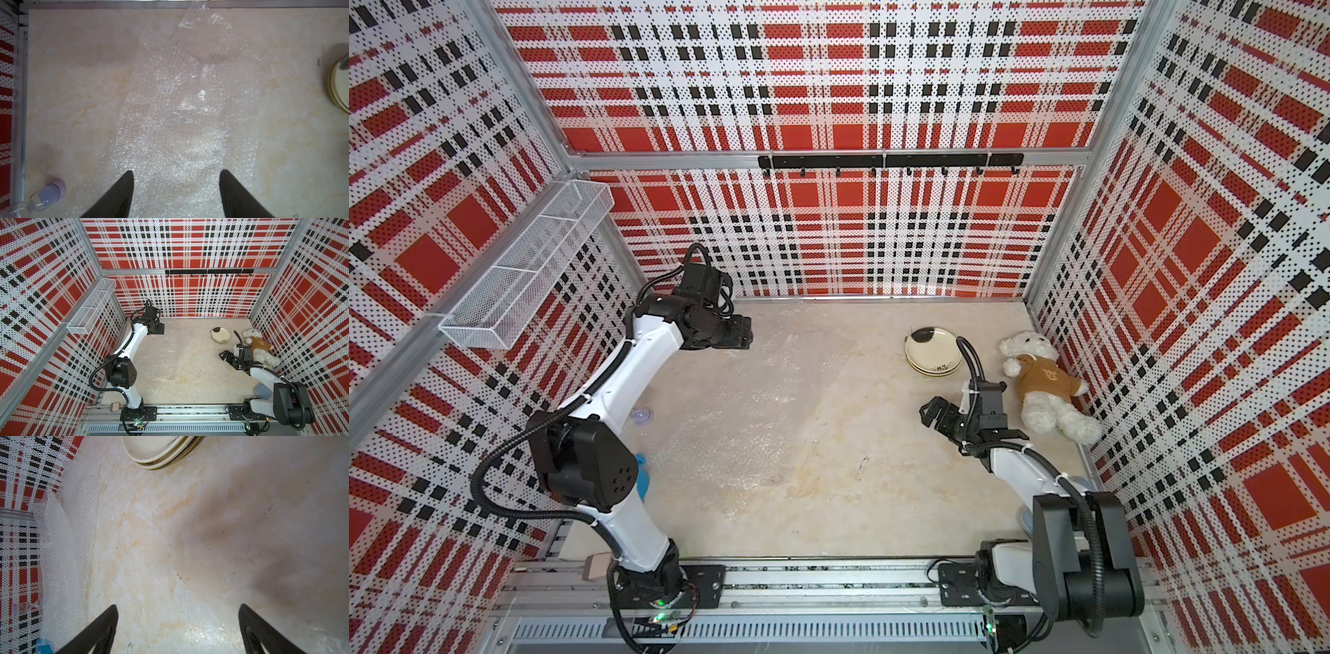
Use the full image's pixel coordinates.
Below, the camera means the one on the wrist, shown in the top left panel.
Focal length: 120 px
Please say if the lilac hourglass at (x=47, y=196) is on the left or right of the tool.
left

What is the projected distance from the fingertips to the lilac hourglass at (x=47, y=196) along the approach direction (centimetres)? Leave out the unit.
8.0

